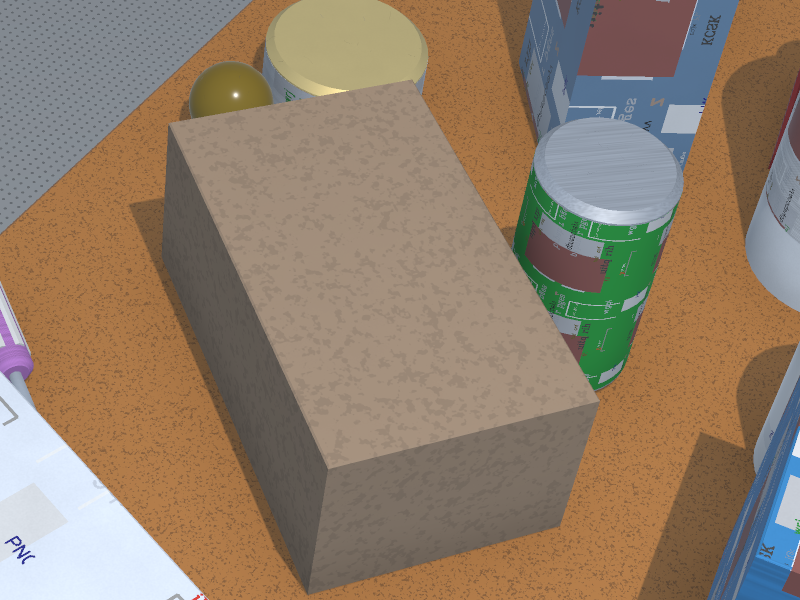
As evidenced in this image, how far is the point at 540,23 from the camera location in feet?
3.32

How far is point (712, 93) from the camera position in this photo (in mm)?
1064

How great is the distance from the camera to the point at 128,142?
0.98 m

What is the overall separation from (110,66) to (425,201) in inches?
55.04

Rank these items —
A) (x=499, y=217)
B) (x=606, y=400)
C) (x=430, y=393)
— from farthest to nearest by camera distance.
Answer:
(x=499, y=217), (x=606, y=400), (x=430, y=393)

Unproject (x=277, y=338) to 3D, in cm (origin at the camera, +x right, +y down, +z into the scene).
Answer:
(-5.0, 1.6, 78.7)

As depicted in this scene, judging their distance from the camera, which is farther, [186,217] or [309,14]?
[309,14]

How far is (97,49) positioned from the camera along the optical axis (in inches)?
86.83

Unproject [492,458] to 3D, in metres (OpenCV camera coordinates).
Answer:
(0.038, 0.065, 0.788)

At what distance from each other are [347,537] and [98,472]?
0.404 feet

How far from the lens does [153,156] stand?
97.6 centimetres

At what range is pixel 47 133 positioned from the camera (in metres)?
2.10

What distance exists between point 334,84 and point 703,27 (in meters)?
0.19

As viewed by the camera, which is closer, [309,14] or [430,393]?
[430,393]

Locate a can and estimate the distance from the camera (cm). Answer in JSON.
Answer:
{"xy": [341, 49], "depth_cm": 99.6}

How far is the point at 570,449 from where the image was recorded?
2.647 ft

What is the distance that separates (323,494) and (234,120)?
0.20 meters

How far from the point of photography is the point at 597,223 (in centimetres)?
81.6
